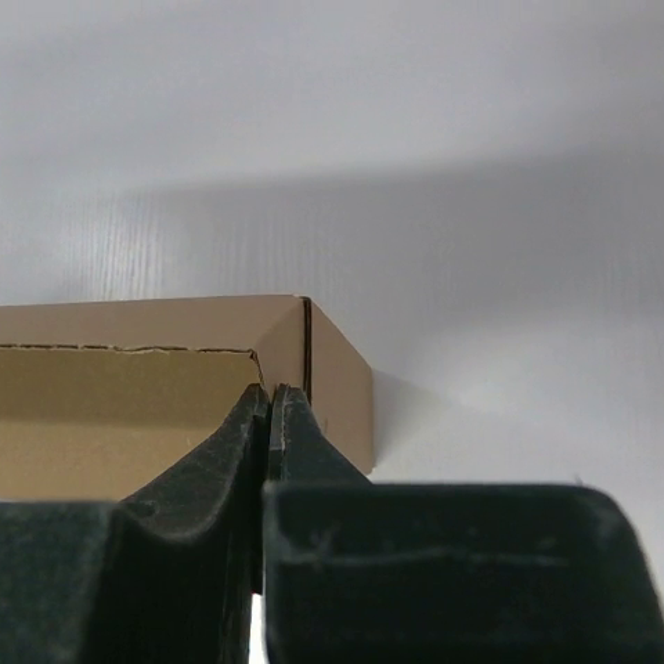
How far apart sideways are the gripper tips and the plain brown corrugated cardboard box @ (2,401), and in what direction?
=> 0.087 m to the left
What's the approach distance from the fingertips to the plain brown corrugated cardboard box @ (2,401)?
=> 0.020 m
